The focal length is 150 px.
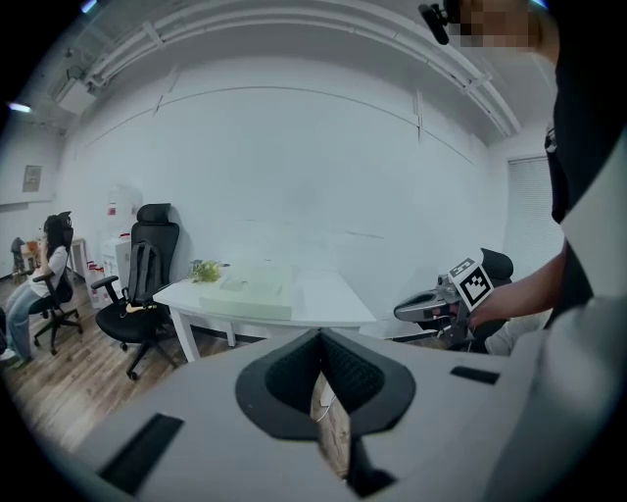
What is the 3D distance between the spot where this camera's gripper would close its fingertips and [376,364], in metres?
0.059

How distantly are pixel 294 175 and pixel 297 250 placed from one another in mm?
530

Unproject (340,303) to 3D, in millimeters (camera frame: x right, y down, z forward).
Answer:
(115, 236, 645)

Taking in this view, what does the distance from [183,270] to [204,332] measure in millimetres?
622

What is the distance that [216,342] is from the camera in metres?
1.045

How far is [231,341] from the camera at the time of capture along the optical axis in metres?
1.063

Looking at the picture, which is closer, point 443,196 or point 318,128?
point 318,128

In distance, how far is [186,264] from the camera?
0.963 meters

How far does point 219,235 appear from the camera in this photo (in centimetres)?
96.3

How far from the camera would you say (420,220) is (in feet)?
3.622

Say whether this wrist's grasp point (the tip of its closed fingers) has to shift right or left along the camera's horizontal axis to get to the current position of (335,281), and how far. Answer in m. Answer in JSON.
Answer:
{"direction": "right", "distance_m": 0.118}

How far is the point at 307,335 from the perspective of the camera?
9.6cm

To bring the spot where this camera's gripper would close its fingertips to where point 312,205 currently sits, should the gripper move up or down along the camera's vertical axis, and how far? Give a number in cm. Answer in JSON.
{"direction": "up", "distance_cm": 37.5}

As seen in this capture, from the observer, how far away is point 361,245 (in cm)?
108.9

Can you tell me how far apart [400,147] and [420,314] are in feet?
4.315

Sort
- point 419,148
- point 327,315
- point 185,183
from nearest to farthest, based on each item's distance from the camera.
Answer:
point 327,315 < point 185,183 < point 419,148

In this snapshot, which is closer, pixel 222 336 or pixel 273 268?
pixel 273 268

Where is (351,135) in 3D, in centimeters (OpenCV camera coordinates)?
(26.9, -86.6, 92.0)

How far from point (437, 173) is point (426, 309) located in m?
1.483

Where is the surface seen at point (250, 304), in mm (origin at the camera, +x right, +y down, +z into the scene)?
(-210, 172, 442)

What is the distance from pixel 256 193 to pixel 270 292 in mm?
690

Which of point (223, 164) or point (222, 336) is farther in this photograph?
point (222, 336)

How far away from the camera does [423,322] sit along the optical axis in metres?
0.264

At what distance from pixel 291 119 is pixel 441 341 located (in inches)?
110.30

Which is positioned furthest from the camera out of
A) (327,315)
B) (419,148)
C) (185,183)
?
(419,148)

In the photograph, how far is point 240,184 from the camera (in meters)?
0.916

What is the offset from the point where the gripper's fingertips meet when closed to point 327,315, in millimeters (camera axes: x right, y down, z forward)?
(40, 192, 431)
